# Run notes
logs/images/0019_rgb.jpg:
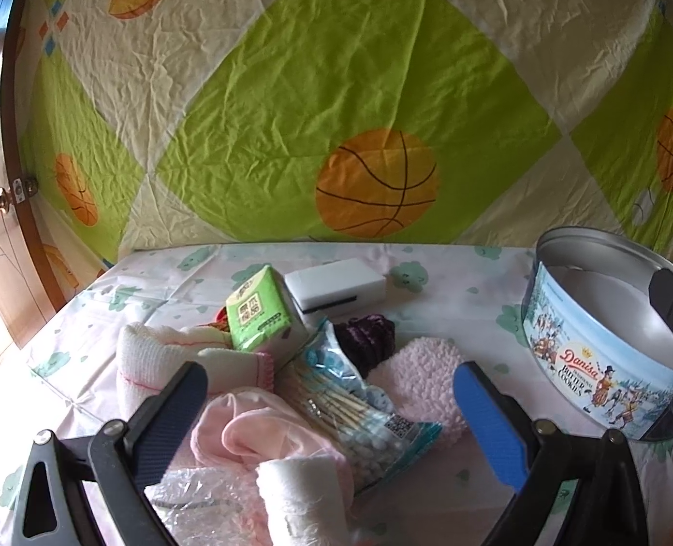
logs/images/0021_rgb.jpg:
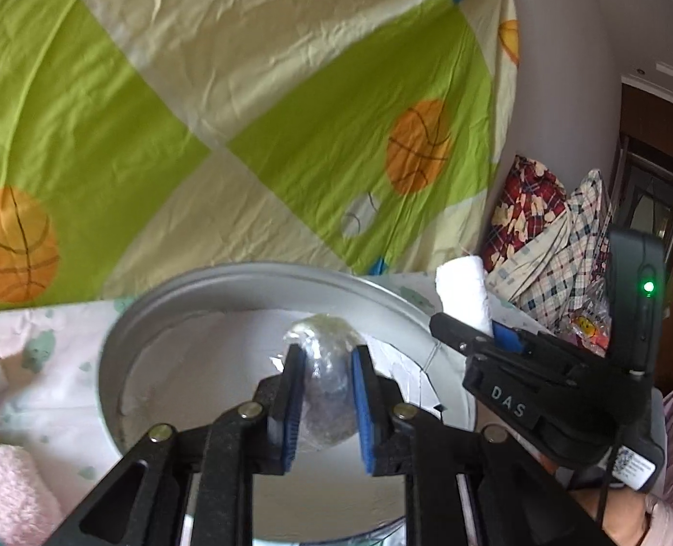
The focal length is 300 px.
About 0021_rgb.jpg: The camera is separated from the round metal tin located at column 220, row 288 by 28.6 cm.
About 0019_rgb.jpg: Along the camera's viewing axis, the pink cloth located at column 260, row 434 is 12.2 cm out.
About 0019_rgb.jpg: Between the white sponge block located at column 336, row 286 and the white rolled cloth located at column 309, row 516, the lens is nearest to the white rolled cloth.
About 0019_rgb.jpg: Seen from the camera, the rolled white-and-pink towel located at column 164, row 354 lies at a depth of 12.9 cm.
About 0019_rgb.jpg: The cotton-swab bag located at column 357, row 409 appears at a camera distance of 14.4 cm.
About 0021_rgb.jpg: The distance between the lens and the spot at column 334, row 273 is 31.9 cm.
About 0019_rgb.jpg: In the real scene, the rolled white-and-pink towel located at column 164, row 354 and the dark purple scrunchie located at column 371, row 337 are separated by 12.8 cm, point to point.
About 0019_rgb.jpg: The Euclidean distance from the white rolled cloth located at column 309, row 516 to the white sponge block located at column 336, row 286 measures 20.6 cm.
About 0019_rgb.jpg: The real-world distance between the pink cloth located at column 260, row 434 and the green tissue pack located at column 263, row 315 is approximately 8.8 cm.
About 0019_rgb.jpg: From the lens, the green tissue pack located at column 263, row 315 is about 19.4 cm away.
